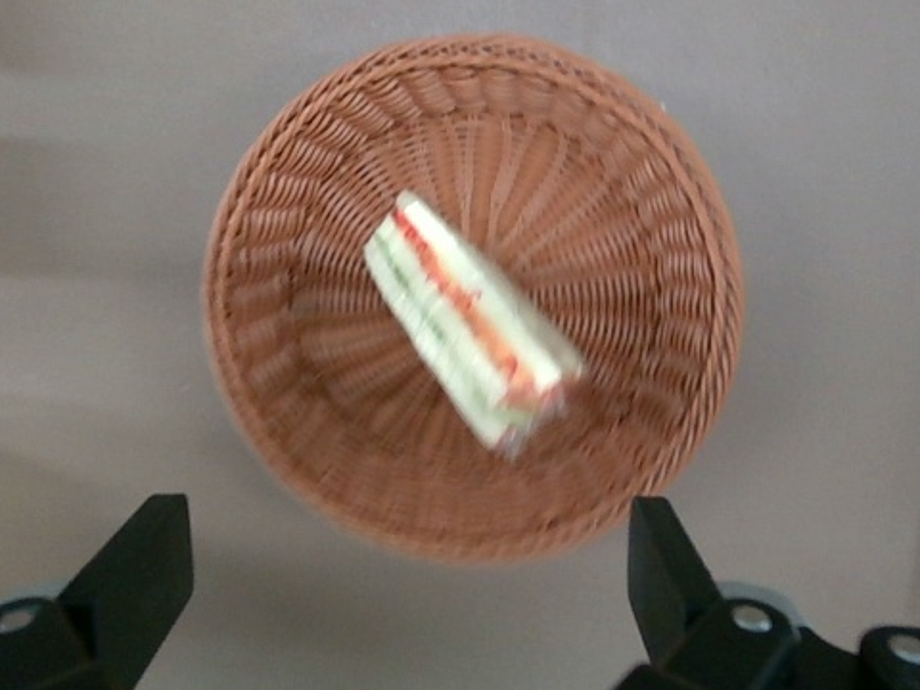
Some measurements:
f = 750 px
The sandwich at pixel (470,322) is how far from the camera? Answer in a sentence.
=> The depth of the sandwich at pixel (470,322) is 358 millimetres.
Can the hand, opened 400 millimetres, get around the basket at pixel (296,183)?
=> yep
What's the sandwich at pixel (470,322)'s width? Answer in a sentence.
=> The real-world width of the sandwich at pixel (470,322) is close to 59 millimetres.
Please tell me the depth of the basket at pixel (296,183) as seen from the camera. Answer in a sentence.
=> From the lens, the basket at pixel (296,183) is about 420 millimetres away.
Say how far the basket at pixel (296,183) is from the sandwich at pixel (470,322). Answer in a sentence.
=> The real-world distance between the basket at pixel (296,183) and the sandwich at pixel (470,322) is approximately 138 millimetres.
